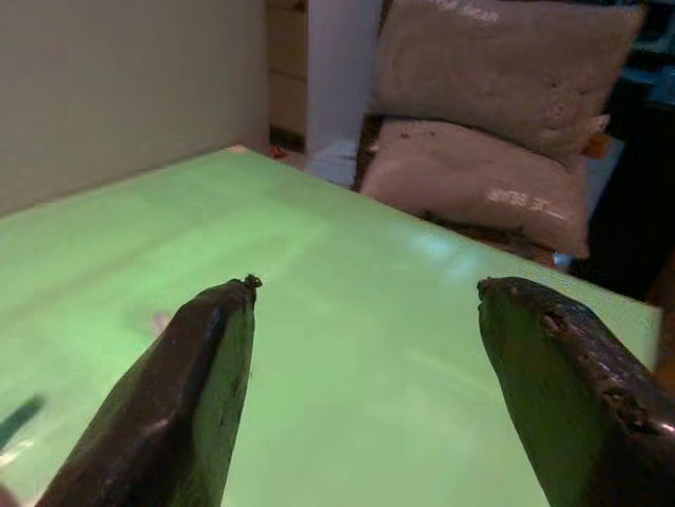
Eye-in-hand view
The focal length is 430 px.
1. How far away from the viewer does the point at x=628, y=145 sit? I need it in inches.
38.3 inches
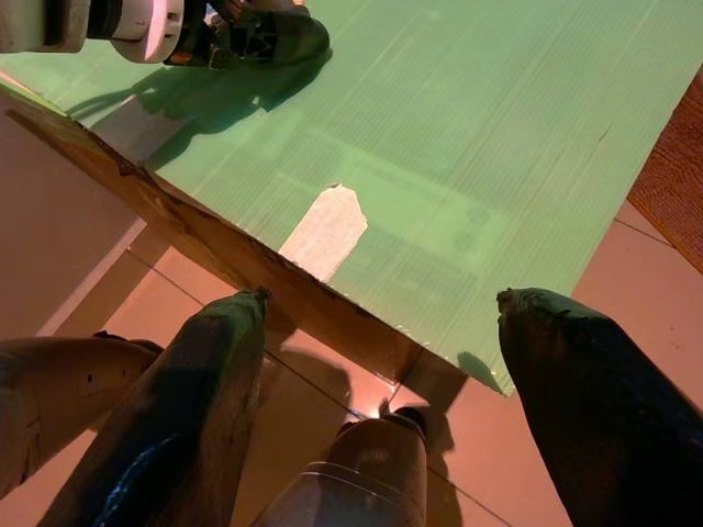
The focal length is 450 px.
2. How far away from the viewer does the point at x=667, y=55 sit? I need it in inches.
9.4 inches
